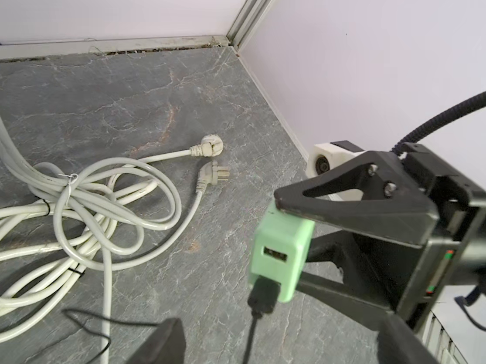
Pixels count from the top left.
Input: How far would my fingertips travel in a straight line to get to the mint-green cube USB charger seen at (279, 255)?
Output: 49 mm
